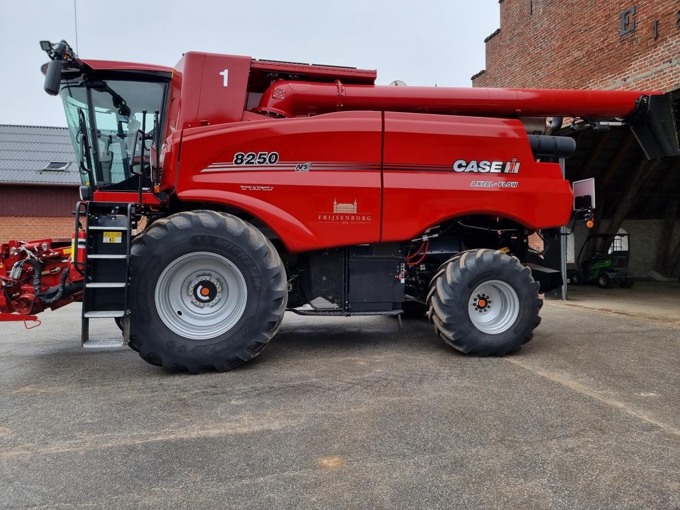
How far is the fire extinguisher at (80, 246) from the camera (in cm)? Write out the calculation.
Opposite edges: (80, 229), (78, 263)
Physical size ≈ 28.3 cm
Size in pixels = √((80 − 78)² + (263 − 229)²) = 34 px
Focal length ≈ 450 px
Depth = focal length × physical size ÷ size in pixels = 450 × 28.3 ÷ 34 = 374.6 cm
